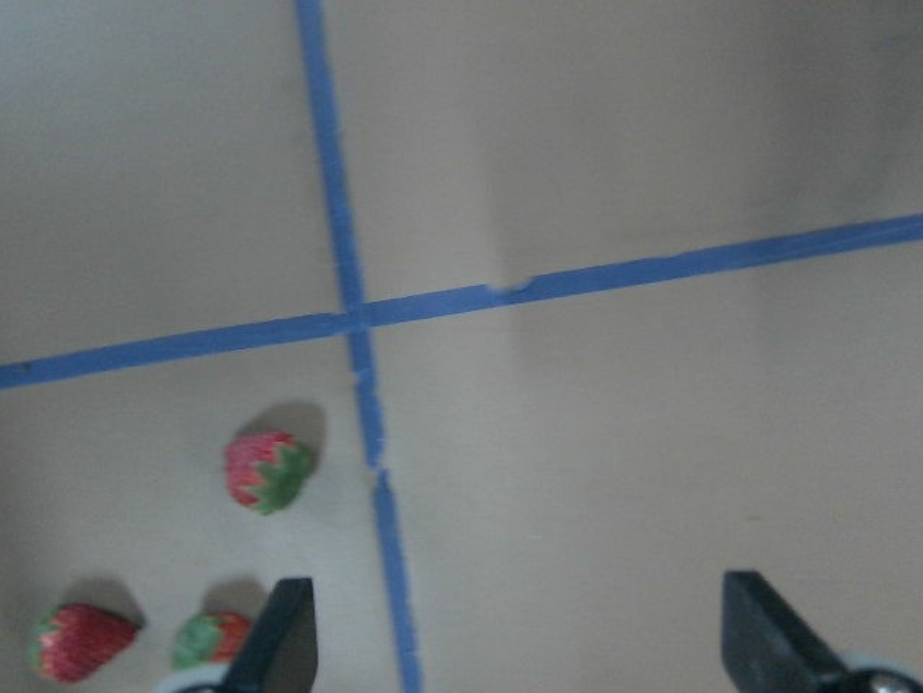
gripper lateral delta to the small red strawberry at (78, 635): left 16.9 cm
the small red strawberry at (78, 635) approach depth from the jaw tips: 10.0 cm
